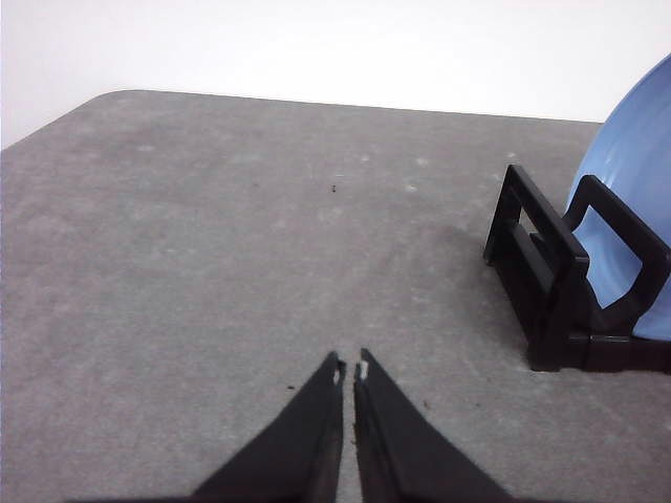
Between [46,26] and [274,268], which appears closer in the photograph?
[274,268]

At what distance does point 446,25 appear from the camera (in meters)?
0.637

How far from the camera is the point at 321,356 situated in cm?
28.0

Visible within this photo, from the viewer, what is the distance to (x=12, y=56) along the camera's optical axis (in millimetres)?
686

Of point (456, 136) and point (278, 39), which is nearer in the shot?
point (456, 136)

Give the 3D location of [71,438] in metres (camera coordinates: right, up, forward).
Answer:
(-0.131, -0.089, 0.226)

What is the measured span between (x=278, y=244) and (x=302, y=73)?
15.38 inches

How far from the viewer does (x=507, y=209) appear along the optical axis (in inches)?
13.65

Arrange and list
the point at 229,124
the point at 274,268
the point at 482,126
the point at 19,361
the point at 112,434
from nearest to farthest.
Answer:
the point at 112,434, the point at 19,361, the point at 274,268, the point at 229,124, the point at 482,126

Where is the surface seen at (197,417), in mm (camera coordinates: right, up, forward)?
(-76, -84, 240)

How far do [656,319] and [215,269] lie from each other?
28.1 centimetres

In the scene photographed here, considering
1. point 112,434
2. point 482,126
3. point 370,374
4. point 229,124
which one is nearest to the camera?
point 370,374

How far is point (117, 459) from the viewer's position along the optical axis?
0.219m

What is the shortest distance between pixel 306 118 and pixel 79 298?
1.341 feet

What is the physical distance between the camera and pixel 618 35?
2.067 feet

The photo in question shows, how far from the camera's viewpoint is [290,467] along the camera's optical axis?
74 mm

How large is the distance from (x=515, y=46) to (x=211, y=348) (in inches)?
22.87

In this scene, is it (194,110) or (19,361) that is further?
(194,110)

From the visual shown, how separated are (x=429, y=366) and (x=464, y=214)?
19.9 cm

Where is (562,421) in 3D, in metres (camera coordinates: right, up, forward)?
(0.112, -0.090, 0.251)

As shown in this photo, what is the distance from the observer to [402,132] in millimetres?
617

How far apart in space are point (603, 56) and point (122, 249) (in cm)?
64.3

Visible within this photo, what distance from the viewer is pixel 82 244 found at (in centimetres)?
36.2
